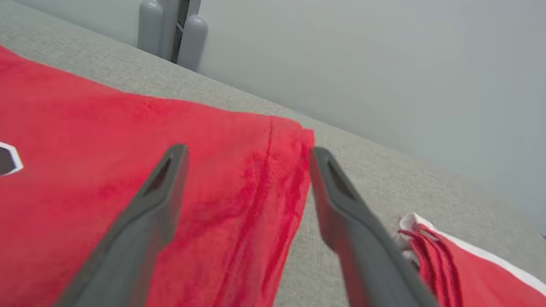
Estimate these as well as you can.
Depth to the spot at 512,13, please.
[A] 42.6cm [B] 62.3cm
[A]
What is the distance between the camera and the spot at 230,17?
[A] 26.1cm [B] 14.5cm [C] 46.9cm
[C]
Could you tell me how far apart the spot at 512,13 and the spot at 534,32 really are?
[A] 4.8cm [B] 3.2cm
[A]
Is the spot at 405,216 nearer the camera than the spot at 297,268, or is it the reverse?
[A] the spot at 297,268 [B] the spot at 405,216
[A]
